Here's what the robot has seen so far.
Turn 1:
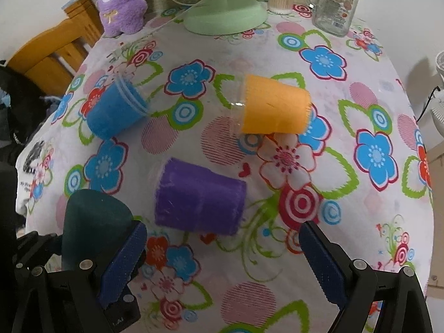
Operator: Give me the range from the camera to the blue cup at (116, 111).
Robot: roughly 21.0 cm
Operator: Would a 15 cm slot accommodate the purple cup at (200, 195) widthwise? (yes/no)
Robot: yes
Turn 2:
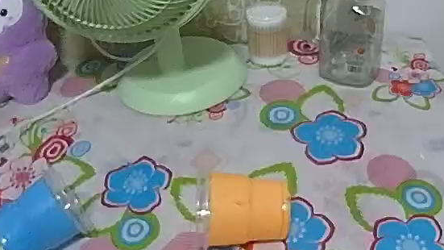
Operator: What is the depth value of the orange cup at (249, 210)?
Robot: roughly 41.8 cm
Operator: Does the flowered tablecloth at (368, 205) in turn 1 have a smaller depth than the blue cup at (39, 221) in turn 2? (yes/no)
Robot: yes
